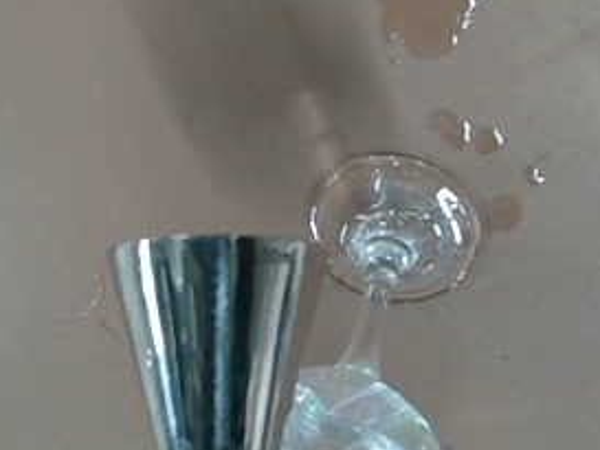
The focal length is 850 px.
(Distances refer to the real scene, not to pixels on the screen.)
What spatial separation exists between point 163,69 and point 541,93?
0.138m

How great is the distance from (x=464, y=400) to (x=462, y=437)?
0.025 metres

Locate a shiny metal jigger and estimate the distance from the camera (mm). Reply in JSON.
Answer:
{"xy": [216, 334], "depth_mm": 145}

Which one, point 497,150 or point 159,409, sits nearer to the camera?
point 159,409

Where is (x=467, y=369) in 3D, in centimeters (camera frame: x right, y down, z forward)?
(7.3, 6.4, 37.5)

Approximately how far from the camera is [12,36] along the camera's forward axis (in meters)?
0.330

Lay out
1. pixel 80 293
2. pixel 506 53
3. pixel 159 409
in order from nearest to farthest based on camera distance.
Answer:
1. pixel 159 409
2. pixel 506 53
3. pixel 80 293

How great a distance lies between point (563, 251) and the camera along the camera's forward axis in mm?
328

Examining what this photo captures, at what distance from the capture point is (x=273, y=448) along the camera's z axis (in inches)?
6.05

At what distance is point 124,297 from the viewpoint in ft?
0.503

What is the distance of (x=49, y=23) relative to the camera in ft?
1.059

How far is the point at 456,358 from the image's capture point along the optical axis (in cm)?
37.3

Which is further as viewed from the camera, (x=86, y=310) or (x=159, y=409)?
(x=86, y=310)

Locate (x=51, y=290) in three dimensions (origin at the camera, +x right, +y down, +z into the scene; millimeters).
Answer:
(-120, 32, 408)

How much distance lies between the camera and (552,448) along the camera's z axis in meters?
0.390

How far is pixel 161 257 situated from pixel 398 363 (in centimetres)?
25.3

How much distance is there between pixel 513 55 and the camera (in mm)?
289

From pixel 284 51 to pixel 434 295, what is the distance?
0.120 metres
